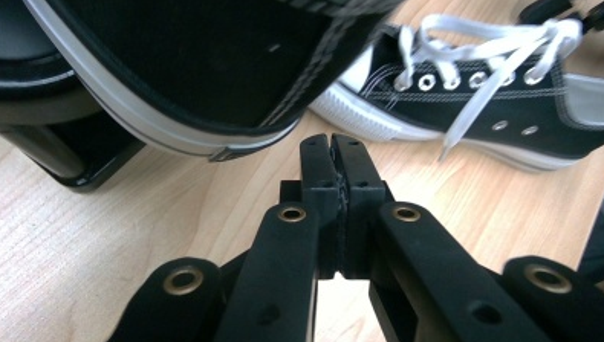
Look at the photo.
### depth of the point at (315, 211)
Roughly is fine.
~8 centimetres

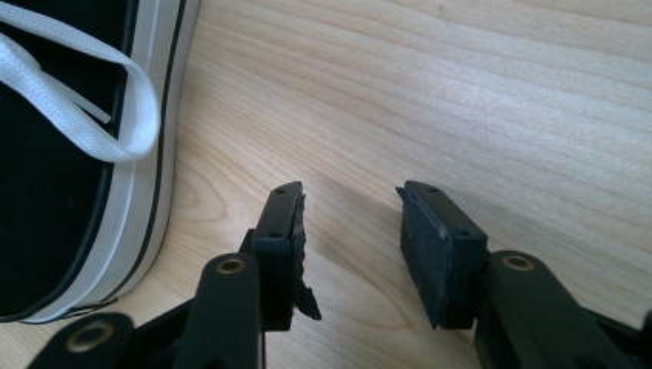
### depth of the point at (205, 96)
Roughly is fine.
~14 centimetres

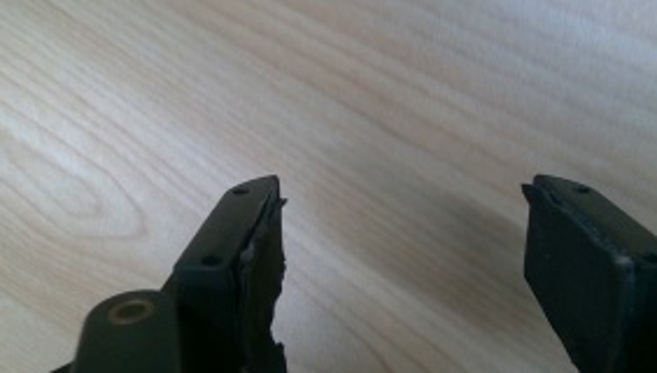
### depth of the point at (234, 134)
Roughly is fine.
~13 centimetres

